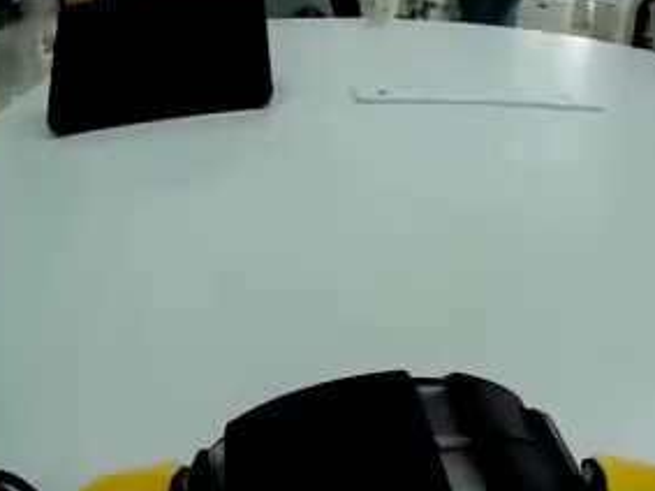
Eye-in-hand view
Prompt: Has pixel x=63, y=158 got more than 600mm of space between it and the camera? (Y/N)
Response: N.

Prompt: Give the depth of pixel x=276, y=380 relative to the camera. (Unit: millimetres) Roughly is fine. Tell me briefly.
Response: The depth of pixel x=276, y=380 is 191mm.

Prompt: Is pixel x=334, y=112 farther from the camera than pixel x=79, y=290, or is it the other way around? Tell me briefly.
Response: Checking pixel x=334, y=112 against pixel x=79, y=290, the farther from the camera turns out to be pixel x=334, y=112.

Prompt: Report the depth value at pixel x=285, y=253. (Unit: millimetres) Roughly is fine. Tell me briefly.
Response: Along the camera's viewing axis, pixel x=285, y=253 is 264mm out.

Prompt: Who's farther from the camera here, pixel x=436, y=140 or pixel x=512, y=248? Tell me briefly.
Response: Between pixel x=436, y=140 and pixel x=512, y=248, the one lying at greater depth is pixel x=436, y=140.

